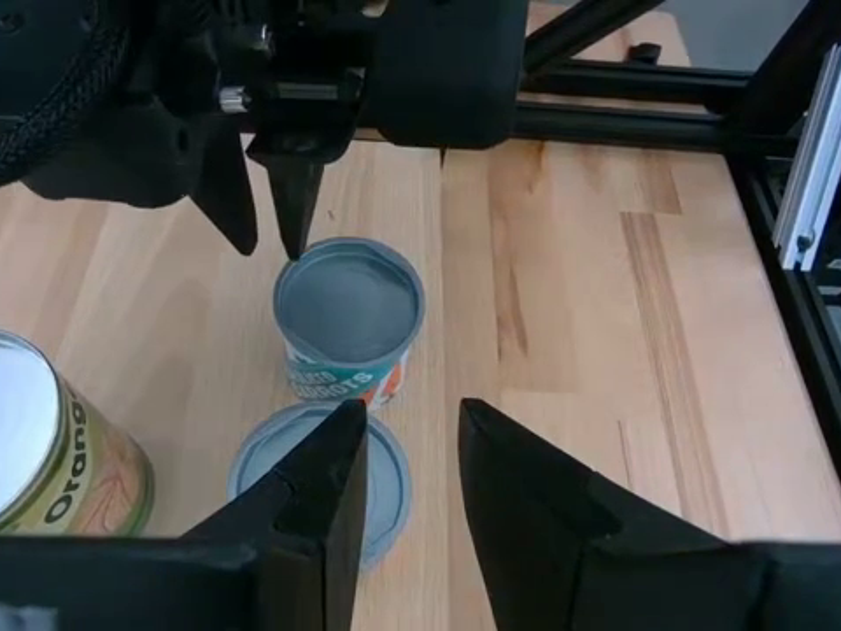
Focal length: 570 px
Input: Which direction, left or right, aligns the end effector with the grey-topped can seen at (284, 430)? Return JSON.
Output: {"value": "left"}
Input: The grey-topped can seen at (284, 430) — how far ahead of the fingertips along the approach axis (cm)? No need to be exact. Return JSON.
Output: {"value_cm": 9}
